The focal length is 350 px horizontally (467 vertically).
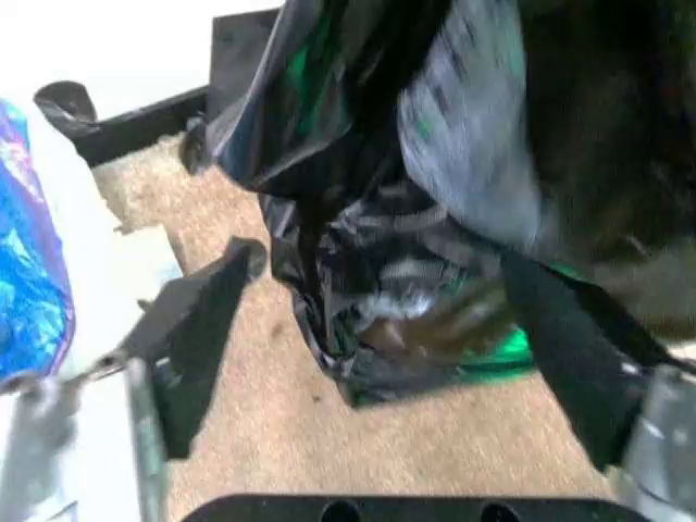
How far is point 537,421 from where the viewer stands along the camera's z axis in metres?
0.403

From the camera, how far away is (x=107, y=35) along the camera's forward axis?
445 millimetres

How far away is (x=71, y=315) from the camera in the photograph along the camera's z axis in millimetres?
341

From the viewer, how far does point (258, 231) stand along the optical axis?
0.501 m

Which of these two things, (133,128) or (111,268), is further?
(133,128)

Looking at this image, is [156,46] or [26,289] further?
[156,46]

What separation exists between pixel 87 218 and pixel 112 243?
3.4 centimetres

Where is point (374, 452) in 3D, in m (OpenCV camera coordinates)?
(0.033, 0.160, 0.394)

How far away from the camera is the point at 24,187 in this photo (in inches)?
13.57

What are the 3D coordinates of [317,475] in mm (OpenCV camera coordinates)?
(-31, 175, 385)

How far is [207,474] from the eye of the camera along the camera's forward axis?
0.383m

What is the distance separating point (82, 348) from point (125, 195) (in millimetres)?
212

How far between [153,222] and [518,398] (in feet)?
1.690

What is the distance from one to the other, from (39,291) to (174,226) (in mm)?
188

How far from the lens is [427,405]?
0.413 meters

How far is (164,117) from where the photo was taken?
54.0cm

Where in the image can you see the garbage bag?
(381,295)
